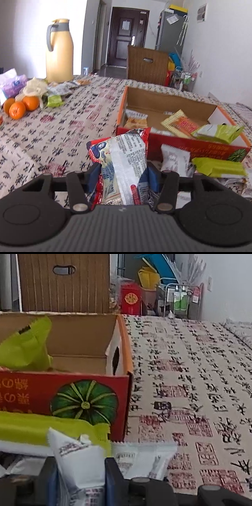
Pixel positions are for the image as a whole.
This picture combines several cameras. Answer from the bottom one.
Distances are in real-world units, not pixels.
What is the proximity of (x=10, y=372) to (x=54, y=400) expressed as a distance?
1.74 inches

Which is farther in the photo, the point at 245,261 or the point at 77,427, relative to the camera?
the point at 245,261

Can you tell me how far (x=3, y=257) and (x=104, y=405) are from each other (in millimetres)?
4069

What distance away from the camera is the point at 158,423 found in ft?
1.100

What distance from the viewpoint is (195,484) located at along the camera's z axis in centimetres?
25.1

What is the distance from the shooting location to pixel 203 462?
0.280m

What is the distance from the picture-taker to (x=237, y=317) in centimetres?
150.2

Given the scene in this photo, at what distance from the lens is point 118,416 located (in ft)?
0.925

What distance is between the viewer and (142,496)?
9.5 cm

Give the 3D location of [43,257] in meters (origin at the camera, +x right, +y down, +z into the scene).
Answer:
(-0.325, -0.503, 1.218)

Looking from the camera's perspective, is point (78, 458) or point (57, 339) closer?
point (78, 458)

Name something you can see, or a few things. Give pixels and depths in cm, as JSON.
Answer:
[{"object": "small white sachet", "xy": [79, 466], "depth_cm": 12.3}]

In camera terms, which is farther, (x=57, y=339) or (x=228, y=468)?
(x=57, y=339)

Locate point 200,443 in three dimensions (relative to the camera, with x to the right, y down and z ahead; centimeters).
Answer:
(7.3, 6.1, 30.7)

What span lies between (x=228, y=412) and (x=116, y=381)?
0.547 feet

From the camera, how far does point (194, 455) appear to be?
28.8 cm

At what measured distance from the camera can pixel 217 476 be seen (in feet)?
0.858

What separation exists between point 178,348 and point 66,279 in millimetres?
841
